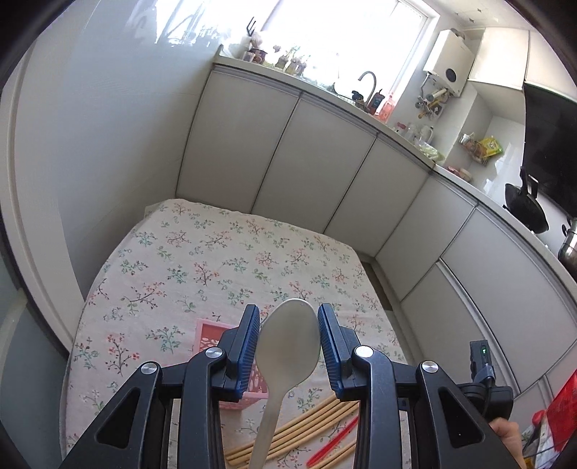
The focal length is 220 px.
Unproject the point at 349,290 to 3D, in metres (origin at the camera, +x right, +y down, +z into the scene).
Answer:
(0.151, 0.092, 0.542)

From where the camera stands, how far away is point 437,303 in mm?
822

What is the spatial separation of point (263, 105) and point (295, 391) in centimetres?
97.3

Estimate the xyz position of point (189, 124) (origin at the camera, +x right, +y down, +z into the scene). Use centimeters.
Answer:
(-43.6, -56.3, 77.9)

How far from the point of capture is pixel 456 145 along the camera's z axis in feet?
3.618

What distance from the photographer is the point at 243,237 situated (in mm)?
527

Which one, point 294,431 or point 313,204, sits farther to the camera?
point 313,204

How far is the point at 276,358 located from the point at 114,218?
0.589m

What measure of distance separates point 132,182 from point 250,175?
22.59 inches

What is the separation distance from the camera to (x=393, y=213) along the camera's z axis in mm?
1162

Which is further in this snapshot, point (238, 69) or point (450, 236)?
point (450, 236)

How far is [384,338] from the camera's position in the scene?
1.481 ft

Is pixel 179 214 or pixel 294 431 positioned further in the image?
pixel 179 214

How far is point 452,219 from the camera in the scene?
83.7 cm

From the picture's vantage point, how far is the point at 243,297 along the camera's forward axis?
395 millimetres

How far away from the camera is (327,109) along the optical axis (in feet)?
2.660

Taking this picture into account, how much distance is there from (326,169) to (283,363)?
1.005m
